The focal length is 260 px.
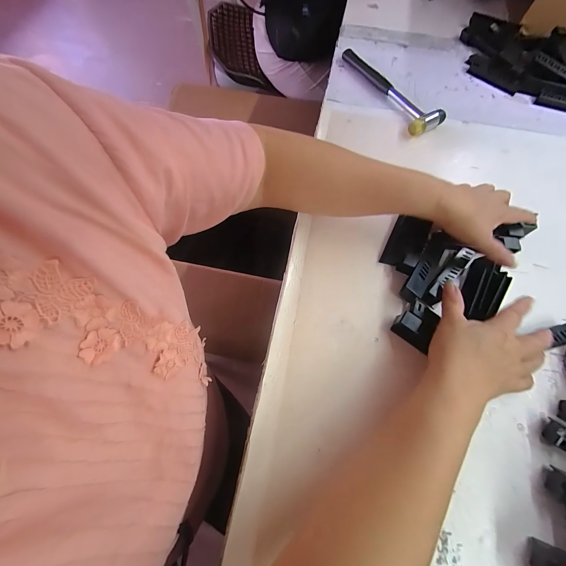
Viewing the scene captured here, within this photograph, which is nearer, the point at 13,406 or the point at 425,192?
the point at 13,406

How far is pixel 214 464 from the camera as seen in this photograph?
0.378 m

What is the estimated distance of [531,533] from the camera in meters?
0.232

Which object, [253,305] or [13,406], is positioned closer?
[13,406]

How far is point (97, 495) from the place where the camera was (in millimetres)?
168

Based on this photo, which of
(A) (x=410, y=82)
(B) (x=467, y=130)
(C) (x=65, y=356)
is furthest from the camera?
(A) (x=410, y=82)

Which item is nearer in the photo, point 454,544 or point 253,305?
point 454,544

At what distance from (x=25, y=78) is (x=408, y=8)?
817mm

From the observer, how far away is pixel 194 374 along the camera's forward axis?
0.238 m

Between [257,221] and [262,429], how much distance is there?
21.73 inches

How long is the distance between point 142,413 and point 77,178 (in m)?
0.173

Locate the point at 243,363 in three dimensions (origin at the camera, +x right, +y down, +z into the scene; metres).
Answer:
(-0.150, 0.306, 0.971)

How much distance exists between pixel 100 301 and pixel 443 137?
0.526 meters

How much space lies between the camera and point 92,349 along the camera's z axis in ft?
0.577

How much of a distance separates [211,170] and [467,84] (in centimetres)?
55.7

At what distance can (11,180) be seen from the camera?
0.411 feet

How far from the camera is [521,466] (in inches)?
9.95

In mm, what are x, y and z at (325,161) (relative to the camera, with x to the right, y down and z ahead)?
(48, -136, 287)

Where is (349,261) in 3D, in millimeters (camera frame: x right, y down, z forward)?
(87, -28, 335)

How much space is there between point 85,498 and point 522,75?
0.821m

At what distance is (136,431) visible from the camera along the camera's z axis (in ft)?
0.657

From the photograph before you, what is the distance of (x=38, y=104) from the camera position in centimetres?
13.4

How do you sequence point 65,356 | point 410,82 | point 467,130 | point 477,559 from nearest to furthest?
point 65,356 → point 477,559 → point 467,130 → point 410,82
